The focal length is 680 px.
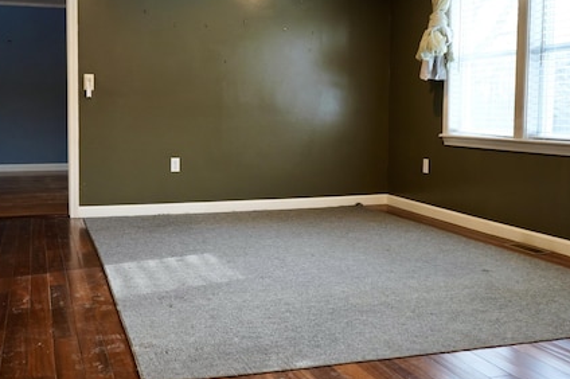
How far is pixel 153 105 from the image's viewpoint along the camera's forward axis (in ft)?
18.4

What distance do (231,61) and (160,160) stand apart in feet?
3.42

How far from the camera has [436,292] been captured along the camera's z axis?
3.28 m

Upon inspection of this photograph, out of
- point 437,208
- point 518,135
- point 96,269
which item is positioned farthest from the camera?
point 437,208

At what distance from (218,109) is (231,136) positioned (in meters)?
0.26

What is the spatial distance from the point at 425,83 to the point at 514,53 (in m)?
1.06

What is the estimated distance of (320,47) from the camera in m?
5.99

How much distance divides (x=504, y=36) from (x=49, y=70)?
684 cm

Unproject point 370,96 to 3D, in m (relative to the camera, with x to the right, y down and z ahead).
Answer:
(0.78, -0.85, 6.17)

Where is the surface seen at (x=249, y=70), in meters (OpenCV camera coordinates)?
(-0.31, -1.03, 5.82)

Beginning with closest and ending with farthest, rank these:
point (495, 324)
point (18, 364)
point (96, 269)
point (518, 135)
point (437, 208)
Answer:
point (18, 364)
point (495, 324)
point (96, 269)
point (518, 135)
point (437, 208)

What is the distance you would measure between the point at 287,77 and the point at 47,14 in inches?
198

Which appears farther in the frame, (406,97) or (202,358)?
(406,97)

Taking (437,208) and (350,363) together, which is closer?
(350,363)

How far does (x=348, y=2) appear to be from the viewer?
6.01m

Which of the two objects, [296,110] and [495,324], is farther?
[296,110]

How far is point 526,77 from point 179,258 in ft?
8.34

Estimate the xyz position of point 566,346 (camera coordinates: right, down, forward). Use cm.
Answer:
(106, 59, 258)

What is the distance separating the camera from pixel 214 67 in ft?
18.8

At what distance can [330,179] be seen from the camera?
242 inches

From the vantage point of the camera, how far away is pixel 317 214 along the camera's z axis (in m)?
5.69

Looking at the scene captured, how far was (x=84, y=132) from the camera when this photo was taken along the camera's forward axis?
5.44 m

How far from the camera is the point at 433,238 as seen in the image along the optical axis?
15.2ft
